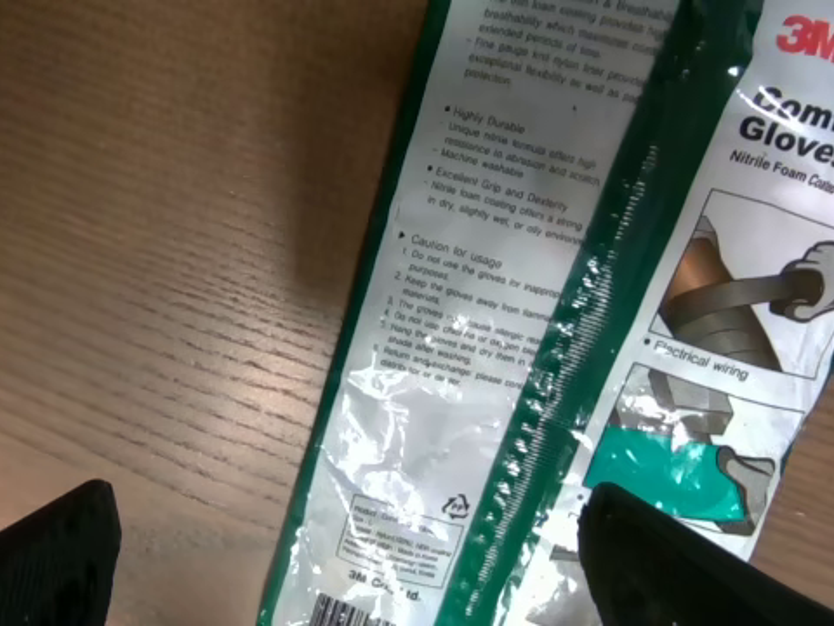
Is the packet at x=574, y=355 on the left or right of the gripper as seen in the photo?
Right

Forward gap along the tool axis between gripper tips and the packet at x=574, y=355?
6.4 cm

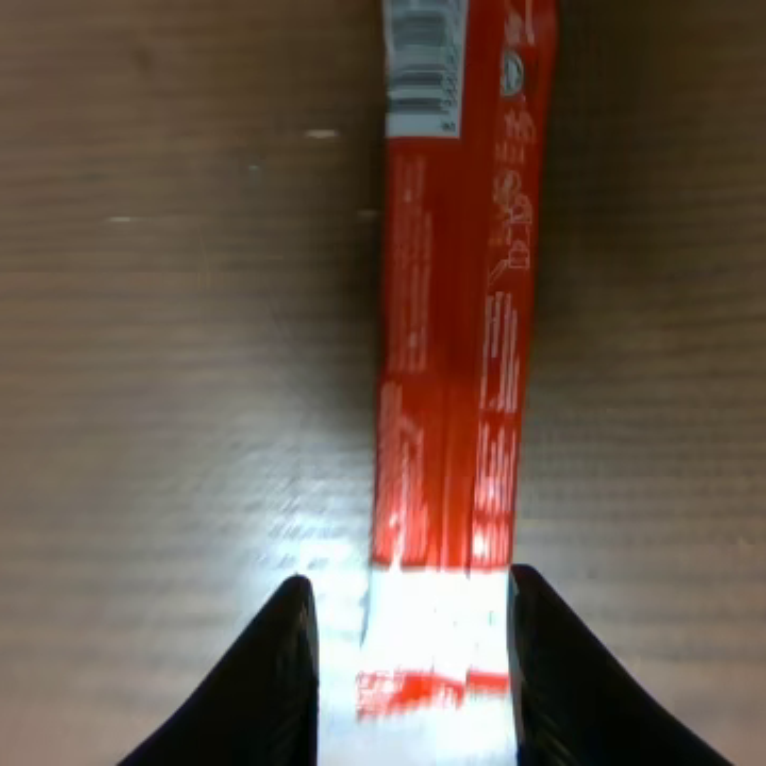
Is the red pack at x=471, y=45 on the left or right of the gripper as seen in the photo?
Right

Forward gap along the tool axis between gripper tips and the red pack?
6.0 cm

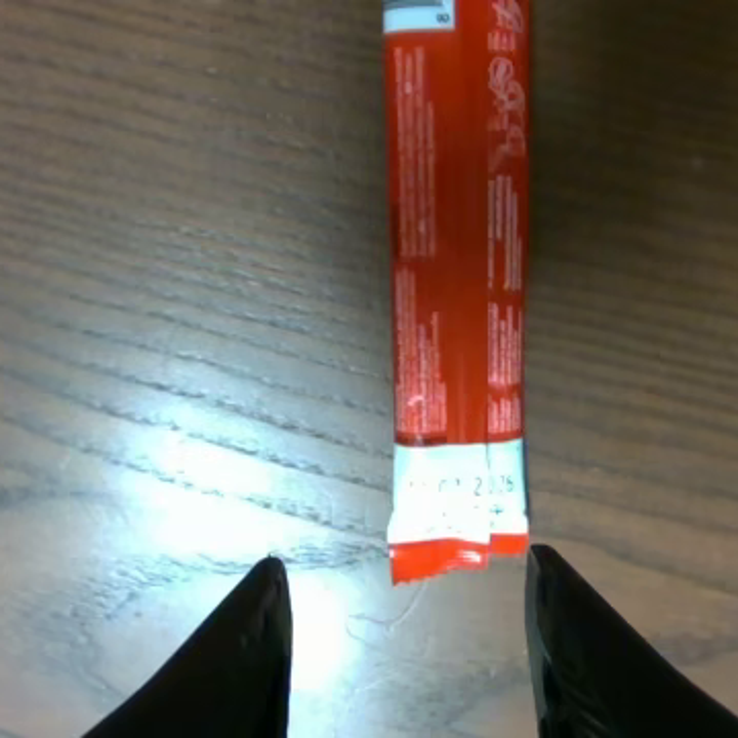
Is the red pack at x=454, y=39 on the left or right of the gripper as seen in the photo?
Right

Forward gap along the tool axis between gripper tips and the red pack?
7.0 cm

